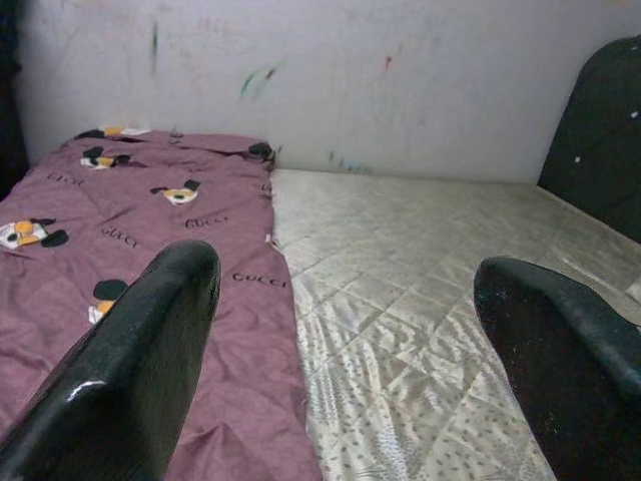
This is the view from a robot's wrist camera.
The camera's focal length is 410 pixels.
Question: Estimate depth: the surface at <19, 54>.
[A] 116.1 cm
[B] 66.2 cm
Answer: A

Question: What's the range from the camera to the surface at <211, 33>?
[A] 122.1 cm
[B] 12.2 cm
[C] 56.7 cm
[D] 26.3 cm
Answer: A

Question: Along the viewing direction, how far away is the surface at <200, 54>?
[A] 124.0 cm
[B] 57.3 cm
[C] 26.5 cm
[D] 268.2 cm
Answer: A

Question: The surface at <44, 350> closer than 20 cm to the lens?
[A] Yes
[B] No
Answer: B

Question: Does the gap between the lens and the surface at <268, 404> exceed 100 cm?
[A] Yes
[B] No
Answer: B

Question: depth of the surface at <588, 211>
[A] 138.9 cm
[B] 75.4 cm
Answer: A

